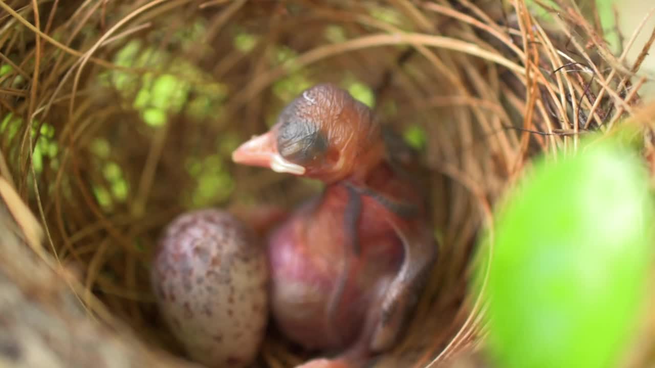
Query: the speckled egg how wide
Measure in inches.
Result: 0.6 inches
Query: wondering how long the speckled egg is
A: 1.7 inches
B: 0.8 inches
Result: B
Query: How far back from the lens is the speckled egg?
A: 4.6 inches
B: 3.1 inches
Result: A
